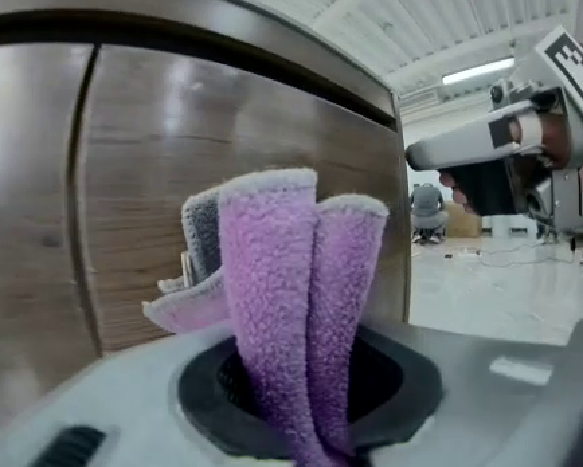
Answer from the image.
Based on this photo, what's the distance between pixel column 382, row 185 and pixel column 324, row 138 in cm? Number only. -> 11.5
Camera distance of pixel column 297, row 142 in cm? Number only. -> 17.0
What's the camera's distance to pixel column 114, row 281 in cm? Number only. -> 10.0
